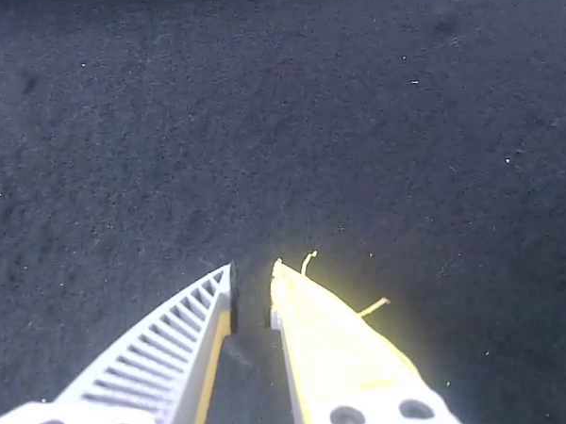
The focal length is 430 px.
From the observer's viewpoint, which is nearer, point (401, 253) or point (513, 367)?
point (513, 367)

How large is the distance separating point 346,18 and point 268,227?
0.514 feet

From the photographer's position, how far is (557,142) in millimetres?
214

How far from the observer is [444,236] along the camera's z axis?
0.194 m

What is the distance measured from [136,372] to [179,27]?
0.831 feet

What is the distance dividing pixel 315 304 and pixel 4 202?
7.72 inches

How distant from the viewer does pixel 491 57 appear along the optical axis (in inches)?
9.75

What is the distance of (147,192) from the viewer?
21.9 cm

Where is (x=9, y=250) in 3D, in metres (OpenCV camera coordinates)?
(-0.134, 0.019, 0.209)

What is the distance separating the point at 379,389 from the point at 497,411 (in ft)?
0.353

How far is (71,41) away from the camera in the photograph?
28.7 centimetres

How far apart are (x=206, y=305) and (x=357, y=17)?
0.230 m

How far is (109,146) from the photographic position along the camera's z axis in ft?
0.777

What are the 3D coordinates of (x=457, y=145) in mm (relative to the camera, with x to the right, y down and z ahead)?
(87, -33, 218)

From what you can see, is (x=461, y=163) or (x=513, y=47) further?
(x=513, y=47)

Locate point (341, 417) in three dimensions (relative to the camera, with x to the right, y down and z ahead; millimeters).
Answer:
(10, 36, 76)

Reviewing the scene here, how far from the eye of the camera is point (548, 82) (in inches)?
9.26

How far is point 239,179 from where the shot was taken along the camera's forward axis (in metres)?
0.217

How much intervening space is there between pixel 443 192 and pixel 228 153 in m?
0.109

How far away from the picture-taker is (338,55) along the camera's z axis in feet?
0.841

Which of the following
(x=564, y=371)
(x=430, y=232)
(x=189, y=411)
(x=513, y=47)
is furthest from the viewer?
(x=513, y=47)

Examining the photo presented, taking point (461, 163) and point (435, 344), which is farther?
point (461, 163)

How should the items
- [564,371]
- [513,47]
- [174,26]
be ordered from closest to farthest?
[564,371] < [513,47] < [174,26]
